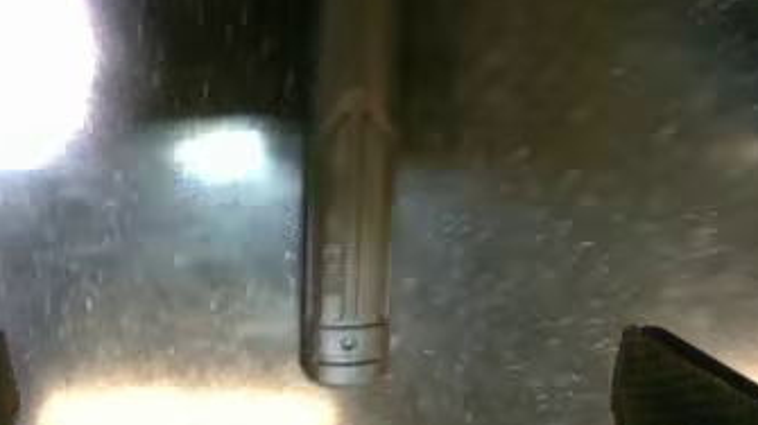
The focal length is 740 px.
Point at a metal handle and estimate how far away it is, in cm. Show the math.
Pixel: (354, 39)
Edge pixels: (315, 41), (395, 43)
Size in pixels = √((395 - 315)² + (43 - 41)²) = 80 px
Physical size ≈ 1.8 cm
Distance from the camera = focal length · physical size / size in pixels = 740 · 1.8 / 80 = 16.6 cm
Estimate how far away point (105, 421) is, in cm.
20.2
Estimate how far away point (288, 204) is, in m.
0.185
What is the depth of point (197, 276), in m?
0.190
